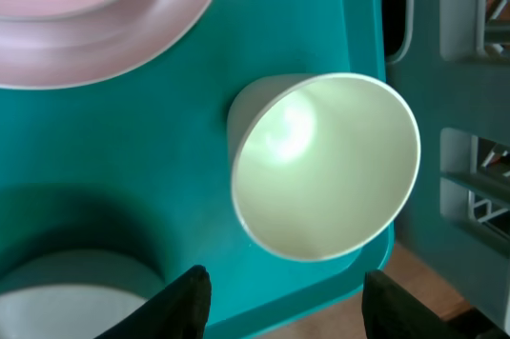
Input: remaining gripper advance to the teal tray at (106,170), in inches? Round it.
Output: approximately 3 in
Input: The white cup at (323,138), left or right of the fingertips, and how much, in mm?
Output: right: 21 mm
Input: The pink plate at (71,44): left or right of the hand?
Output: left
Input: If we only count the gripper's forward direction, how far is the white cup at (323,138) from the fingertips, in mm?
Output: approximately 97 mm
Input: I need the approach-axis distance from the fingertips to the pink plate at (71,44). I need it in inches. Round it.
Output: approximately 3 in
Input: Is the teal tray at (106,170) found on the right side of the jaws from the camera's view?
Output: no
